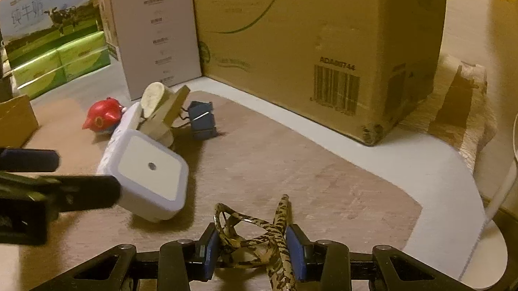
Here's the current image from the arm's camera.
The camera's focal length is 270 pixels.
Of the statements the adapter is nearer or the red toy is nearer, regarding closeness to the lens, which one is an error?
The red toy is nearer

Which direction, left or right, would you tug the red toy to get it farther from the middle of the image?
Left

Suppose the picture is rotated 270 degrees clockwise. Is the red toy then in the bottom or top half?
Bottom

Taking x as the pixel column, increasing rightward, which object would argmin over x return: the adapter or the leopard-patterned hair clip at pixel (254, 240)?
The adapter

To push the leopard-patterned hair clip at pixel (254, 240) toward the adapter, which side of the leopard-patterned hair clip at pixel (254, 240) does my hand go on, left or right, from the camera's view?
Right

